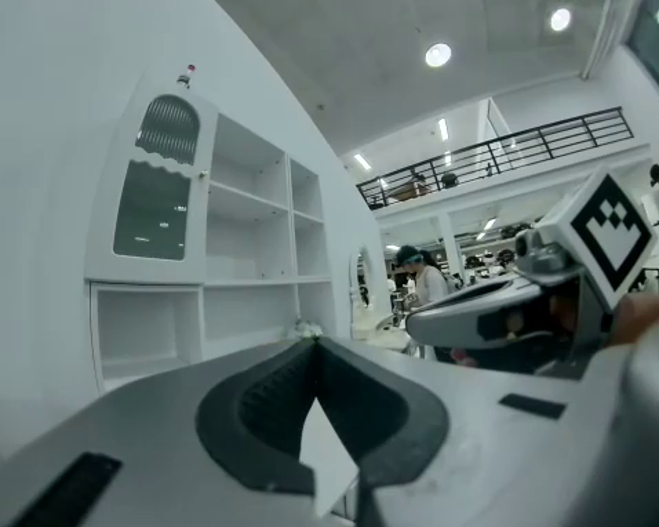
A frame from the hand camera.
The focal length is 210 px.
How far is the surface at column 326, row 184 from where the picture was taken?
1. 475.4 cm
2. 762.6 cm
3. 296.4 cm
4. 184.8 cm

4. 184.8 cm

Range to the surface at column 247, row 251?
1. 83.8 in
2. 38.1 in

2. 38.1 in

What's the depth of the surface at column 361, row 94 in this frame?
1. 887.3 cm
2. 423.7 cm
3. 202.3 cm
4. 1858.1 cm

2. 423.7 cm

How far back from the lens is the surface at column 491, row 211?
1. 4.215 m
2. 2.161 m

1. 4.215 m

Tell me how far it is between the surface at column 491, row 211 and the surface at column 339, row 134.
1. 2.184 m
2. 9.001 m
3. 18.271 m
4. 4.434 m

4. 4.434 m

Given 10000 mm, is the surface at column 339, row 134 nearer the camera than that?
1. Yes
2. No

1. Yes

